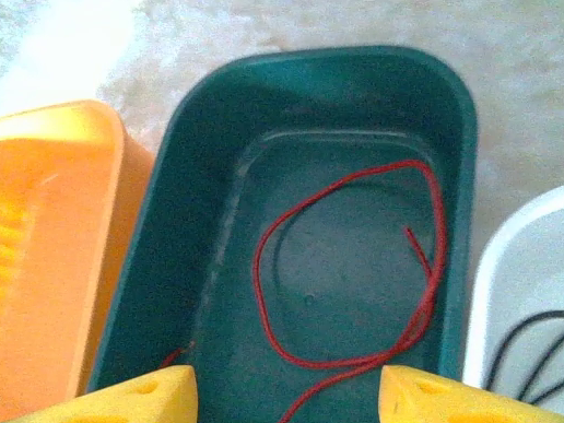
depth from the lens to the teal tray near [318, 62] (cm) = 23
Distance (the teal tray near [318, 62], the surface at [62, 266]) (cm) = 24
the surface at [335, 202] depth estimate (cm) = 26
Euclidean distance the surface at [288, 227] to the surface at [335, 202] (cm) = 3
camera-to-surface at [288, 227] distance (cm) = 27
